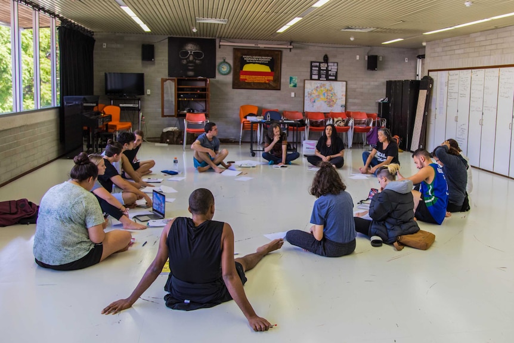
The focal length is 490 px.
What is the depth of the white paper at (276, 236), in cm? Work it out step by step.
Opposite edges: (263, 235), (286, 232)
True size ≈ 23.8 cm
Size in the image = √((286 - 263)² + (235 - 232)²) = 23 px
Distance = focal length × true size / size in the image = 490 × 23.8 / 23 = 507.0 cm
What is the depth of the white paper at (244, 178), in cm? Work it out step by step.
Opposite edges: (235, 178), (252, 178)
True size ≈ 28.8 cm
Size in the image = 252 - 235 = 17 px
Distance = focal length × true size / size in the image = 490 × 28.8 / 17 = 830.1 cm
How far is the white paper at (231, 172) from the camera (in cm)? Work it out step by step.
Opposite edges: (222, 172), (240, 174)
True size ≈ 32.1 cm
Size in the image = √((240 - 222)² + (174 - 172)²) = 18 px
Distance = focal length × true size / size in the image = 490 × 32.1 / 18 = 873.8 cm
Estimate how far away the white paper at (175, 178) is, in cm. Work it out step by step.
Opposite edges: (168, 178), (184, 179)
True size ≈ 26.2 cm
Size in the image = √((184 - 168)² + (179 - 178)²) = 16 px
Distance = focal length × true size / size in the image = 490 × 26.2 / 16 = 802.4 cm
